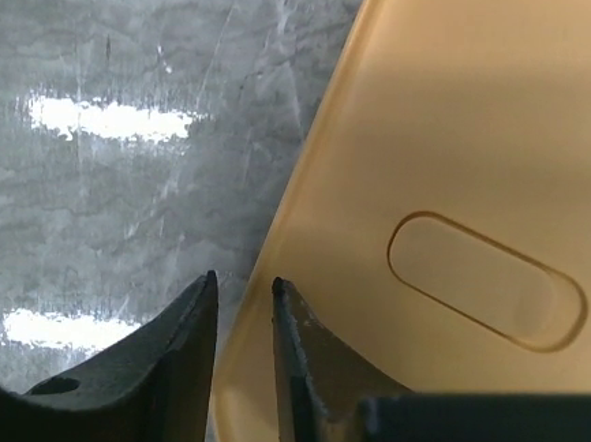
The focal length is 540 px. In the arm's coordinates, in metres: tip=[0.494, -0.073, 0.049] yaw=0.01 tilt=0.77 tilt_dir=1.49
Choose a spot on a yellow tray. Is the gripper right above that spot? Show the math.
Yellow tray: pixel (490, 221)
Spot straight below the gripper: (240, 266)
Offset right in the image ≈ 0.063 m
Offset up in the image ≈ 0.020 m
Image right, in the arm's axes = (cos(yaw), sin(yaw)) = (cos(0.01), sin(0.01)) = (1.000, 0.010)
Image up, in the arm's axes = (-sin(yaw), cos(yaw)) = (-0.010, 1.000)
Move = offset right × image right + offset up × image up = 0.063 × (1.000, 0.010) + 0.020 × (-0.010, 1.000) = (0.063, 0.021) m
New position = tip + move = (0.494, -0.073) + (0.063, 0.021) = (0.557, -0.052) m
Length of the move = √(0.063² + 0.021²) = 0.066 m
Lined up (within 0.02 m)? 0.066 ≥ 0.02, so no
